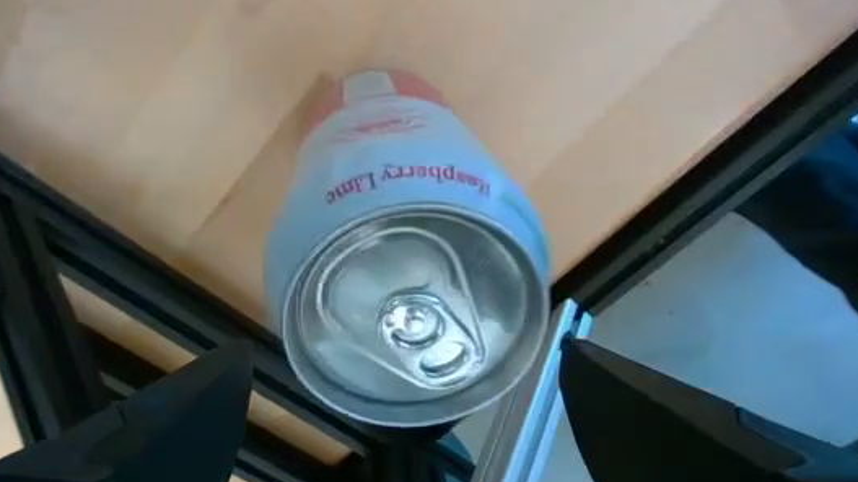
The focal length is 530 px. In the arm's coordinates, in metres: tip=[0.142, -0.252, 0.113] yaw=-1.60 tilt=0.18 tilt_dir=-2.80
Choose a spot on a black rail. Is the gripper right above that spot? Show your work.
Black rail: pixel (23, 297)
Going straight down, the gripper lands at: (395, 331)
Gap right in the picture ≈ -0.118 m
Gap up in the picture ≈ -0.025 m (measured parallel to the ground, though from here the point appears above the landing spot)
Picture right, in the arm's axes = (cos(yaw), sin(yaw)) = (cos(-1.60), sin(-1.60)) = (-0.029, -1.000)
Picture up, in the arm's axes = (-sin(yaw), cos(yaw)) = (1.000, -0.029)
Move = gap right × picture right + gap up × picture up = -0.118 × (-0.029, -1.000) + (-0.025) × (1.000, -0.029) = (-0.022, 0.119) m
Target = tip + move = (0.142, -0.252) + (-0.022, 0.119) = (0.120, -0.133) m
Distance to move = √((-0.022)² + 0.119²) = 0.121 m
Lined up (within 0.02 m)? 0.121 ≥ 0.02, so no
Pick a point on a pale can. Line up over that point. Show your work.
Pale can: pixel (406, 264)
Going straight down, the gripper lands at: (395, 331)
Gap right in the picture ≈ 0.003 m
Gap up in the picture ≈ 0.015 m
Picture right, in the arm's axes = (cos(yaw), sin(yaw)) = (cos(-1.60), sin(-1.60)) = (-0.029, -1.000)
Picture up, in the arm's axes = (-sin(yaw), cos(yaw)) = (1.000, -0.029)
Move = gap right × picture right + gap up × picture up = 0.003 × (-0.029, -1.000) + 0.015 × (1.000, -0.029) = (0.015, -0.003) m
Target = tip + move = (0.142, -0.252) + (0.015, -0.003) = (0.157, -0.255) m
Distance to move = √(0.015² + (-0.003)²) = 0.015 m
Lined up to begin with (within 0.02 m)? 0.015 < 0.02, so yes
